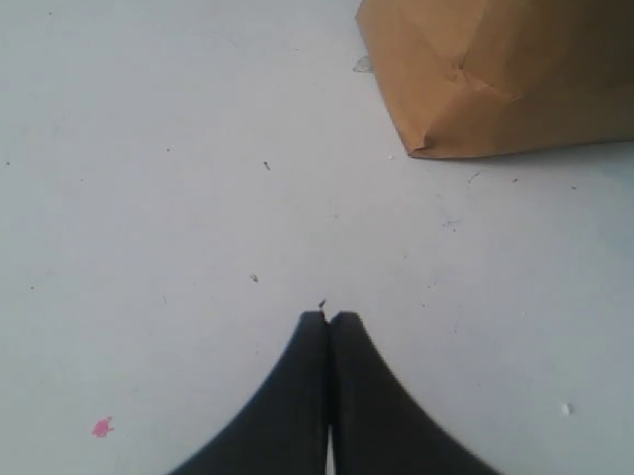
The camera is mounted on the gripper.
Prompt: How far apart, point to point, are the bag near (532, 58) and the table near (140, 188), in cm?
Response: 22

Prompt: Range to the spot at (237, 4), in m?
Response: 0.41

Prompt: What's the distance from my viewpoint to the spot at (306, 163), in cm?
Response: 31

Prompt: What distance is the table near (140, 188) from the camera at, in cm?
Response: 29

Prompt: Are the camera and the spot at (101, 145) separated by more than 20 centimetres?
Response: Yes

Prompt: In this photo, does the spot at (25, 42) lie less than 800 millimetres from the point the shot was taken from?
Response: Yes

